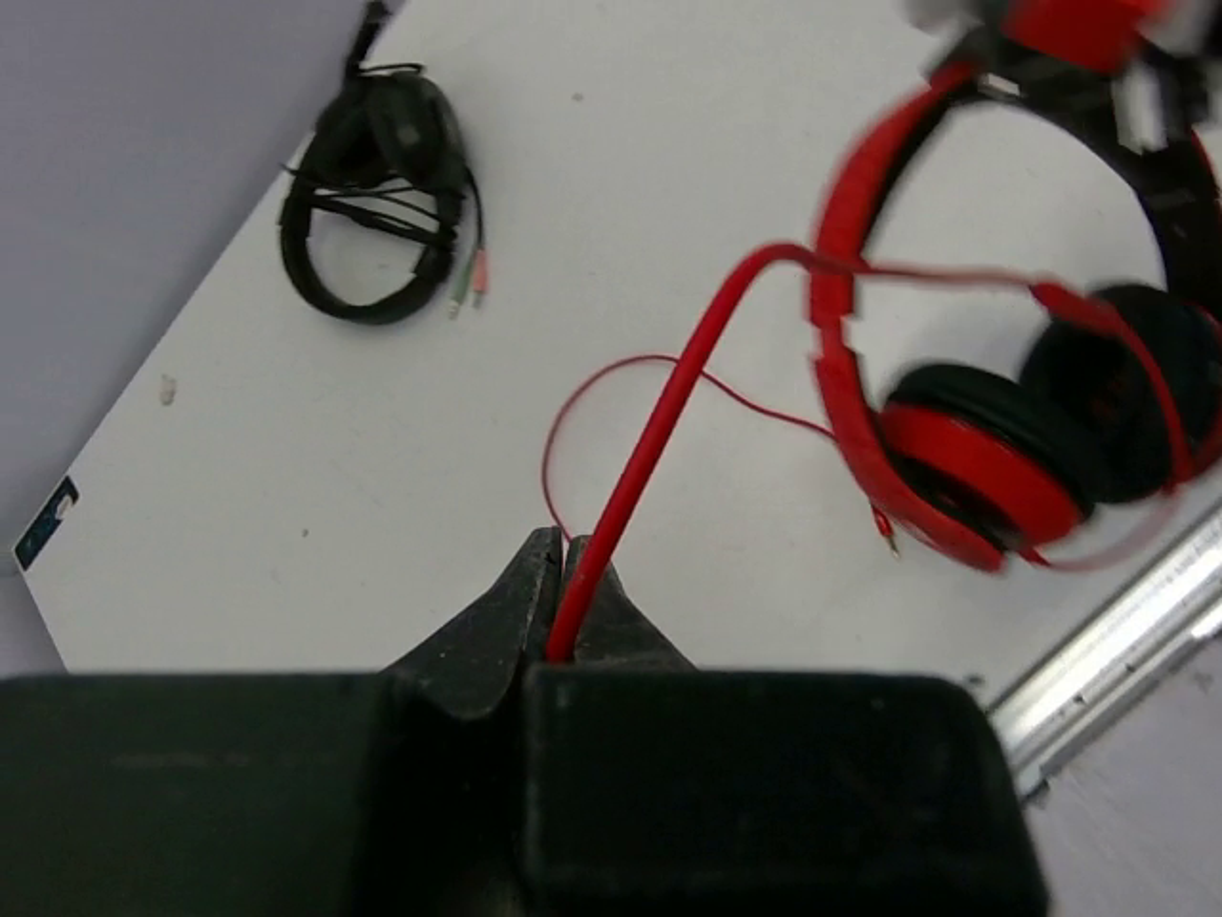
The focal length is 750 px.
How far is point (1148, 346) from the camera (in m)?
0.27
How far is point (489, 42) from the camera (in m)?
0.61
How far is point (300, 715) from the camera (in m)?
0.03
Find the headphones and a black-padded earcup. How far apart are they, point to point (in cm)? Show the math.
Headphones: pixel (388, 128), depth: about 54.1 cm
Black-padded earcup: pixel (957, 390), depth: about 26.7 cm
Gap in the image plane: about 35.5 cm
Depth gap = 54.1 - 26.7 = 27.4 cm
Total distance = sqrt(gap in the image plane^2 + depth gap^2) = sqrt(35.5^2 + 27.4^2) = 44.8 cm
